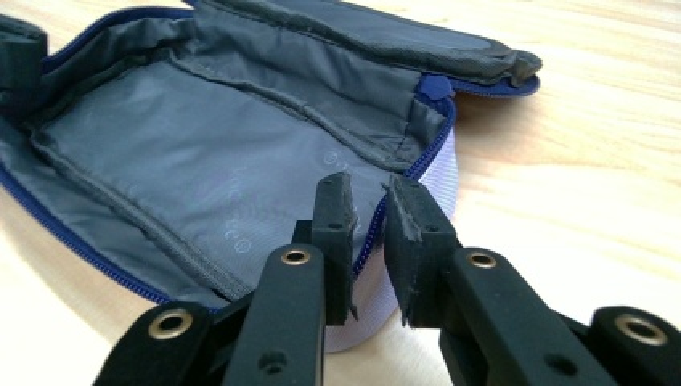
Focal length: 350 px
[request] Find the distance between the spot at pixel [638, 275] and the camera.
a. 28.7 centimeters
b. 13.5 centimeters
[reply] b
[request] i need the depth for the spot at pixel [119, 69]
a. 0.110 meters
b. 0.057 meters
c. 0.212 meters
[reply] c
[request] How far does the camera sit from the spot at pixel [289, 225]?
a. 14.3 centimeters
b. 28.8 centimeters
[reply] a
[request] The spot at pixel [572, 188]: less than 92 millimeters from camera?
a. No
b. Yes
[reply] a
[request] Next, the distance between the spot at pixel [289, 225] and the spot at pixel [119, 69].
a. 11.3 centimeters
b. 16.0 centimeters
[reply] b
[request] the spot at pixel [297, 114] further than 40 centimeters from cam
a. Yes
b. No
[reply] b
